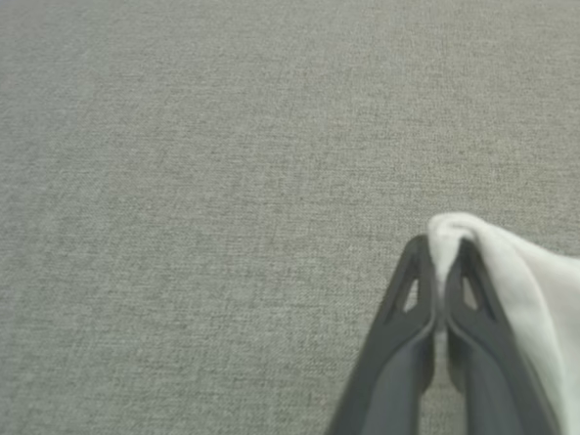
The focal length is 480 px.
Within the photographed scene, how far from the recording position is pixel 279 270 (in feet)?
0.57

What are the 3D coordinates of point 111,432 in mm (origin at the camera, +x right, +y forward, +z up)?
(-49, 151, -61)

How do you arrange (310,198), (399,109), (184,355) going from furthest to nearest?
(399,109) → (310,198) → (184,355)

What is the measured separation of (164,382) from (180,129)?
11.8 cm

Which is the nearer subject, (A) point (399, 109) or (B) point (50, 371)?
(B) point (50, 371)

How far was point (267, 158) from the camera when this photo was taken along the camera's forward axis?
21.2 cm

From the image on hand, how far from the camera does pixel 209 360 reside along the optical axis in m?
0.16

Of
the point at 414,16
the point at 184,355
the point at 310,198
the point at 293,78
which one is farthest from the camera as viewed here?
the point at 414,16

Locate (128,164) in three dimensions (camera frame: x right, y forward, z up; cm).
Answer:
(-6.5, 22.4, 2.2)

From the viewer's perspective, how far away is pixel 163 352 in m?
0.16

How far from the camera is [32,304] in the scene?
184mm

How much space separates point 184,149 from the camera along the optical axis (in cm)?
22.5

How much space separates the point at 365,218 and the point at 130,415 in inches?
3.82

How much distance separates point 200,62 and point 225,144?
0.241 ft

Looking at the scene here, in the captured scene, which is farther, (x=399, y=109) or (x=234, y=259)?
(x=399, y=109)

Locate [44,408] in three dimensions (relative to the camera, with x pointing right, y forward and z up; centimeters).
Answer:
(-7.0, 16.0, -5.6)

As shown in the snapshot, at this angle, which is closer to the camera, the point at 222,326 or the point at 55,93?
the point at 222,326

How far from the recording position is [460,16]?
11.03 inches

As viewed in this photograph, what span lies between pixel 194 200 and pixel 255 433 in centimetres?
9.5

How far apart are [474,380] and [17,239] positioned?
188 millimetres

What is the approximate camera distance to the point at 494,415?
0.06 meters

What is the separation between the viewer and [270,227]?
187 millimetres

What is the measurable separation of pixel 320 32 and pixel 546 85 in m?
0.13
